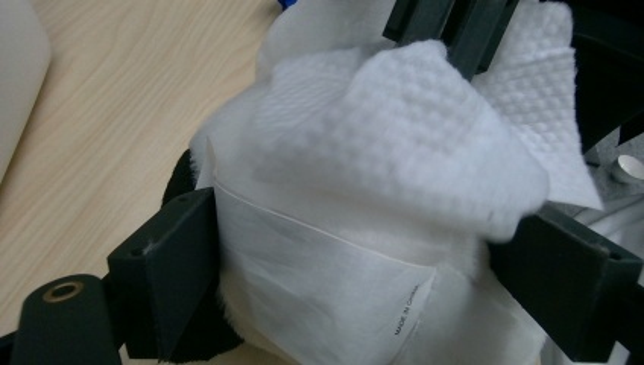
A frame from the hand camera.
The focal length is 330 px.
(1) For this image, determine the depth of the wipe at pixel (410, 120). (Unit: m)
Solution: About 0.076 m
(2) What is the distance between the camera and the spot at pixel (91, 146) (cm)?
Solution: About 22.2 cm
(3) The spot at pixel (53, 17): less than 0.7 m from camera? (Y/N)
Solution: Y
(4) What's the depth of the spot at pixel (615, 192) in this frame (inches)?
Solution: About 46.7 in
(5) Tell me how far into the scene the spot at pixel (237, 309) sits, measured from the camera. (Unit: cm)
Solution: About 9.4 cm
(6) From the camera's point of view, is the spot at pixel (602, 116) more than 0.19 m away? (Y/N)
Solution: Y
